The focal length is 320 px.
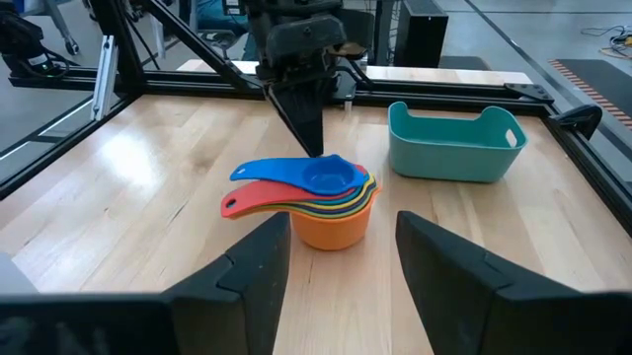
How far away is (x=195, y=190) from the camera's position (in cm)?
39.5

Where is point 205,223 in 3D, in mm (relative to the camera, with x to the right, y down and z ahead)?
(-120, 53, 353)

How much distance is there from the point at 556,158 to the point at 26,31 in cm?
94.1

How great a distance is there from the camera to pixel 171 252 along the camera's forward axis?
12.64 inches

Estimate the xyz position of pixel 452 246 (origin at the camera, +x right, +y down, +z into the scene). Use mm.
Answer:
(34, 17, 79)

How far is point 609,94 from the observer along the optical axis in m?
2.387

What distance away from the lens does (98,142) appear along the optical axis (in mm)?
485

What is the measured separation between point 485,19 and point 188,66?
4.420 metres

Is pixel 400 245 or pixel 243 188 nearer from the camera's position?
pixel 400 245

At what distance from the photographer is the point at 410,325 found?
10.14 inches

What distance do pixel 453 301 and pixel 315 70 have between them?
0.231 meters

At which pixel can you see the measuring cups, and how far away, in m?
(331, 211), 0.281 m

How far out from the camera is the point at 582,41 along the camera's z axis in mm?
3287

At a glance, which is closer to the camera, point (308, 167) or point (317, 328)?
point (317, 328)

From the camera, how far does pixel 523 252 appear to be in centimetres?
31.1

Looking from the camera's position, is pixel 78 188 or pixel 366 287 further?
pixel 78 188

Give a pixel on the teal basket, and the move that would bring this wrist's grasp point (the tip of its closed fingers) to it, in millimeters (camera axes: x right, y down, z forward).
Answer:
[454, 148], offset (146, -49, 247)

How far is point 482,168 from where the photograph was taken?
37.2 centimetres

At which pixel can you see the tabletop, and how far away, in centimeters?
(197,123), 52.2 centimeters

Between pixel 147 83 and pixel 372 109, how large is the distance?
0.429 m
